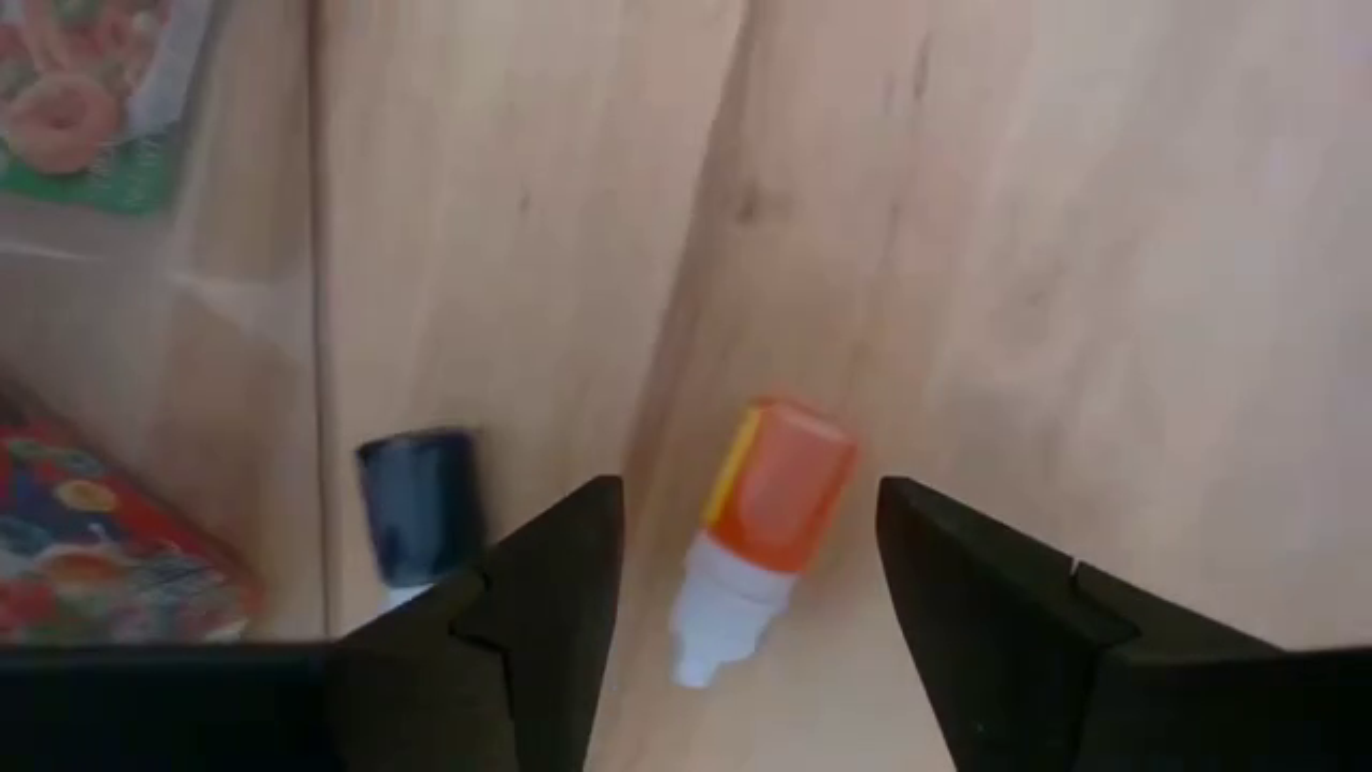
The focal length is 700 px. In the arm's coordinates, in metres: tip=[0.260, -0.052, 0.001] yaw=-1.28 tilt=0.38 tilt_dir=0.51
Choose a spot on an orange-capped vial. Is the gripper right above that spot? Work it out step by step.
Orange-capped vial: pixel (787, 464)
Where the gripper would land: (755, 513)
Offset right in the image ≈ 0.005 m
Offset up in the image ≈ 0.008 m
Image right, in the arm's axes = (cos(yaw), sin(yaw)) = (cos(-1.28), sin(-1.28)) = (0.287, -0.958)
Image up, in the arm's axes = (-sin(yaw), cos(yaw)) = (0.958, 0.287)
Move = offset right * image right + offset up * image up = 0.005 * (0.287, -0.958) + 0.008 * (0.958, 0.287) = (0.009, -0.002) m
Target = tip + move = (0.260, -0.052) + (0.009, -0.002) = (0.269, -0.054) m
Length of the move = sqrt(0.009^2 + (-0.002)^2) = 0.009 m
Lined up (within 0.02 m)? 0.009 < 0.02, so yes
